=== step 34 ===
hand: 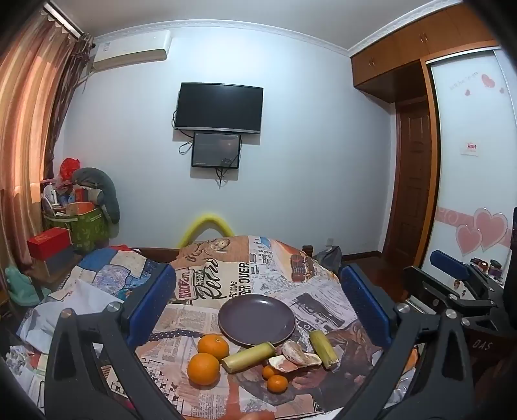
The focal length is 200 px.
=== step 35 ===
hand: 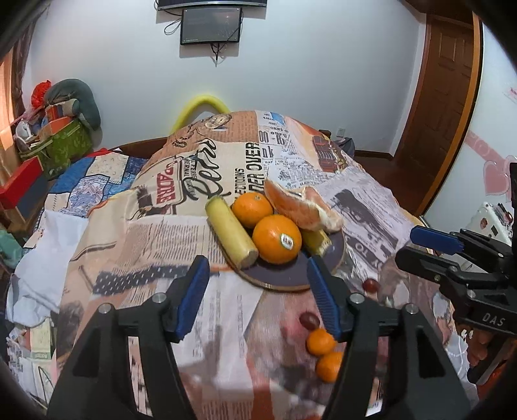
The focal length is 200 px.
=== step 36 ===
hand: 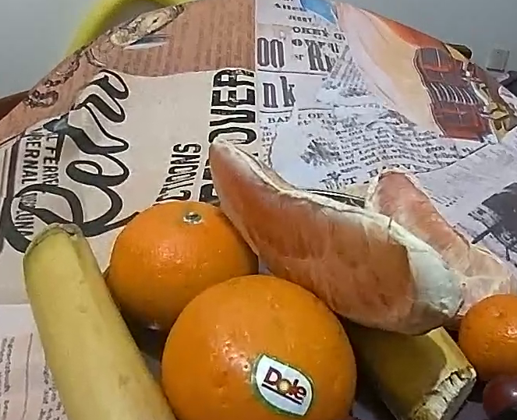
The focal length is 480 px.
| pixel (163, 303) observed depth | 0.2m |
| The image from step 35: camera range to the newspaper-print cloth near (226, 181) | 0.4m |
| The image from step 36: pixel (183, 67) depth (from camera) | 0.5m |
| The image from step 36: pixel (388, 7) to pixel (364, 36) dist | 1.0m |
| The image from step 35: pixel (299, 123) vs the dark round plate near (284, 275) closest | the dark round plate near (284, 275) |
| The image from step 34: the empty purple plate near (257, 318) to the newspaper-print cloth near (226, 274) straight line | 0.3m |
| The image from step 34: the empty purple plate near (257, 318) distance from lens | 0.5m |
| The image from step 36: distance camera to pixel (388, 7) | 1.5m |
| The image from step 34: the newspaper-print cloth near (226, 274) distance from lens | 0.7m |
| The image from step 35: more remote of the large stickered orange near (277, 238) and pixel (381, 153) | pixel (381, 153) |
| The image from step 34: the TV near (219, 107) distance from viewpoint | 1.5m |
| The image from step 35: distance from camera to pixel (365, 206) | 0.4m |
